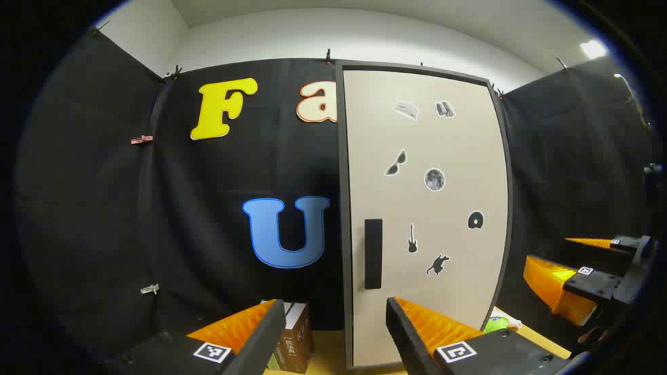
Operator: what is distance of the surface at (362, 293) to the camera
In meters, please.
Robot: 0.374 meters.
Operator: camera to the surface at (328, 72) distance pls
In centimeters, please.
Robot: 87.0 centimeters.
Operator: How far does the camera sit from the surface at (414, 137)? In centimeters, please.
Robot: 38.3 centimeters.
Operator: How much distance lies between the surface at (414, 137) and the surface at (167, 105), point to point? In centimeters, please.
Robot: 100.9 centimeters.
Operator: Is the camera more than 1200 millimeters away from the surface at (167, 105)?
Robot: No.
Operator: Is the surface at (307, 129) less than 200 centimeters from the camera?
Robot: Yes.
